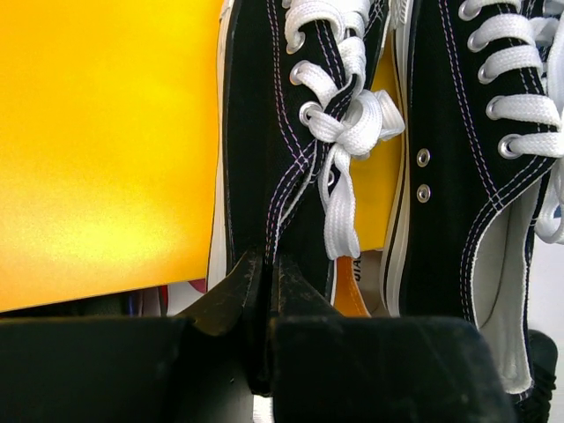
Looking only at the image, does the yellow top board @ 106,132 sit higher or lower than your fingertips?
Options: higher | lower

higher

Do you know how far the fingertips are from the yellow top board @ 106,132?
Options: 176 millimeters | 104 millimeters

104 millimeters

